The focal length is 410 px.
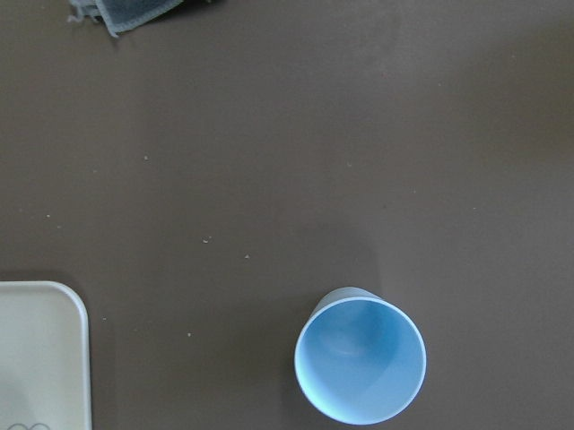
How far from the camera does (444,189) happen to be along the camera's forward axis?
322 mm

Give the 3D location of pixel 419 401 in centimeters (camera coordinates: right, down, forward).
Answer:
(10.3, 14.8, 32.5)

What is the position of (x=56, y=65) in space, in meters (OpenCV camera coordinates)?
(-0.191, -0.123, 0.343)

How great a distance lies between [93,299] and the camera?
13.50 inches

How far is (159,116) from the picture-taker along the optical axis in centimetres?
33.7

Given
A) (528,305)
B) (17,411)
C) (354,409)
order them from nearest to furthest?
(354,409), (528,305), (17,411)

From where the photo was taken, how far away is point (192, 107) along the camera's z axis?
0.34 meters

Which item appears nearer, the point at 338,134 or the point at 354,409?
the point at 354,409

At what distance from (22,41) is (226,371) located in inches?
12.66

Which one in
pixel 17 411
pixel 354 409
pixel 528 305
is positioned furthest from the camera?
pixel 17 411

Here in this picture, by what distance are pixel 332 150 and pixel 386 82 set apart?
67 mm

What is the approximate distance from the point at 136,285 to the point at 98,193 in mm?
82

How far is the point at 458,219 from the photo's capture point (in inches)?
12.66

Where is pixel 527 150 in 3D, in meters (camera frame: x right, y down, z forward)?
(0.184, -0.048, 0.317)

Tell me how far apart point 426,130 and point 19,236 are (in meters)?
0.34

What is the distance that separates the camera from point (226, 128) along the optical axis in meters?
0.33

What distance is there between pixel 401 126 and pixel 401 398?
0.20 m

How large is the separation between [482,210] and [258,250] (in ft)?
0.58

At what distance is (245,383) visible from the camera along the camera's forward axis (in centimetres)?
33.5

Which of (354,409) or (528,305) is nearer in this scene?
(354,409)

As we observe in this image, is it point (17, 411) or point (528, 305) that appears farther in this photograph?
point (17, 411)

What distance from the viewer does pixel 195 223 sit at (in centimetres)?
33.6

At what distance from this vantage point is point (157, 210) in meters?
0.34
